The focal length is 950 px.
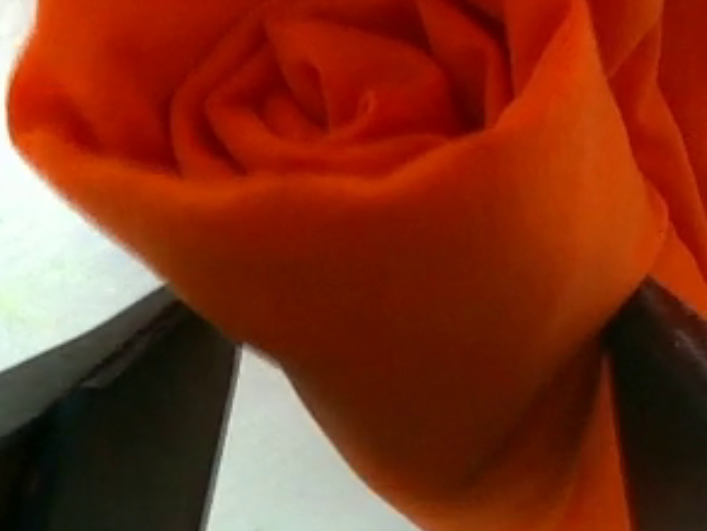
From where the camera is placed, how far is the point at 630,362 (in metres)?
0.131

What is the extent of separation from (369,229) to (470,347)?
0.022 meters

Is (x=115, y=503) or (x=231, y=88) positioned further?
(x=231, y=88)

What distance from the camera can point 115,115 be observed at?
12.4cm

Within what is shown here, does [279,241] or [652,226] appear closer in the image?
[279,241]

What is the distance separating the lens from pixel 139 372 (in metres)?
0.109

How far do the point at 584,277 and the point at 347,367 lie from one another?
3.2 cm

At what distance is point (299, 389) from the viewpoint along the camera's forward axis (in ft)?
0.402

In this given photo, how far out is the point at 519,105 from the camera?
0.109m

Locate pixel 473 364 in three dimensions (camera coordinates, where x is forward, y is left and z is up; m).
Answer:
(0.120, -0.015, -0.012)

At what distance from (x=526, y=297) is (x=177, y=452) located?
4.7 centimetres

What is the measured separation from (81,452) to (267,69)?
0.057 metres

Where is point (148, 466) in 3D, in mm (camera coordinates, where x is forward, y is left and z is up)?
(114, 23, -23)

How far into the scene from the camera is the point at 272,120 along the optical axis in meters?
0.127

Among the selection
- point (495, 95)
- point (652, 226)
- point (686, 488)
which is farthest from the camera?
point (652, 226)

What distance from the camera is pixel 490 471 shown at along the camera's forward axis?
0.131m

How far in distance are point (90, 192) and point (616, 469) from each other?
0.088 meters

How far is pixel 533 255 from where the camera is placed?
113mm

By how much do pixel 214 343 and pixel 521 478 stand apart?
0.155 ft

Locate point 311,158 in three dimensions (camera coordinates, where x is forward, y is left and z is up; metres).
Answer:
(0.120, 0.005, 0.014)

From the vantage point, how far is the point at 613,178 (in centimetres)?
12.4

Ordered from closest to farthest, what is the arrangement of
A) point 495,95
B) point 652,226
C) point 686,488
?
1. point 686,488
2. point 495,95
3. point 652,226
